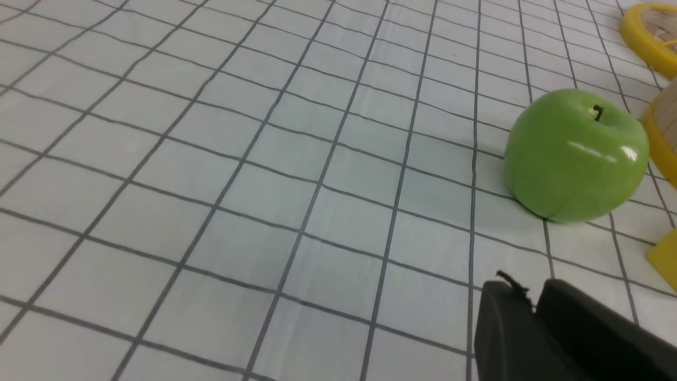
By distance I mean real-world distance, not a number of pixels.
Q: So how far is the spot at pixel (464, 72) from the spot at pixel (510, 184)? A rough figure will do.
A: 15 cm.
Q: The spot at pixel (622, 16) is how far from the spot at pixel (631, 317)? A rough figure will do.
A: 48 cm.
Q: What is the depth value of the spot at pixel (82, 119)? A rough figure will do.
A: 28 cm.
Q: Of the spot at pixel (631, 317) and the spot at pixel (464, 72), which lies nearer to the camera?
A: The spot at pixel (631, 317).
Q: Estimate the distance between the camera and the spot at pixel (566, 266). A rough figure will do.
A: 28 cm.
